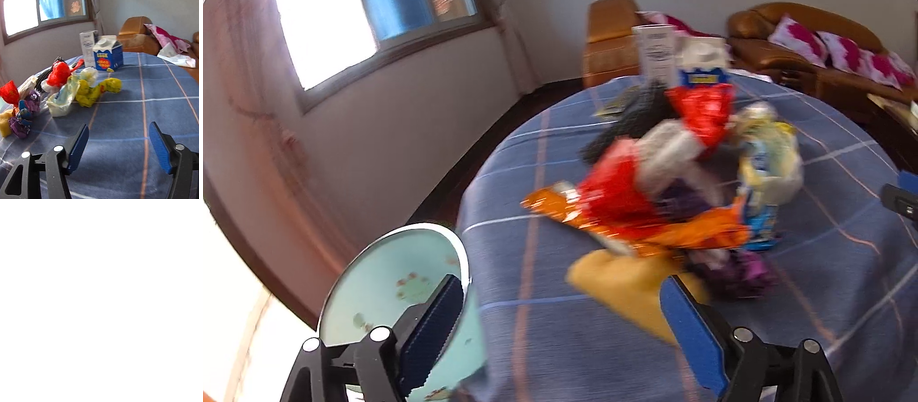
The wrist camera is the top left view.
point [156, 132] depth value: 9.0 centimetres.
sensor-to-point [178, 49] distance: 120.2 centimetres.
distance from camera to the white box @ [88, 47]: 38.4 centimetres.
